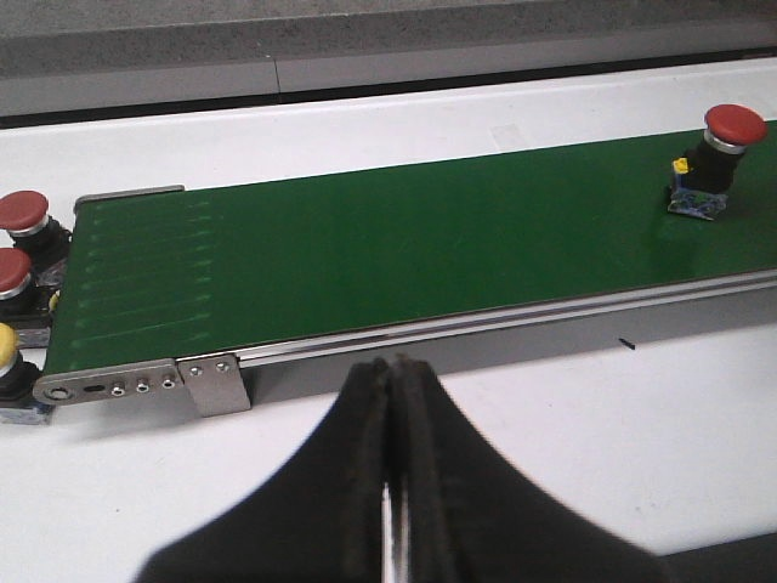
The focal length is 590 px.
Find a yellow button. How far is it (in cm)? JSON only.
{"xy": [7, 352], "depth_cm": 35.4}
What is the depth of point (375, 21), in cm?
58.2
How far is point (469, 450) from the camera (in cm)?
8.4
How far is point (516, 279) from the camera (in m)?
0.39
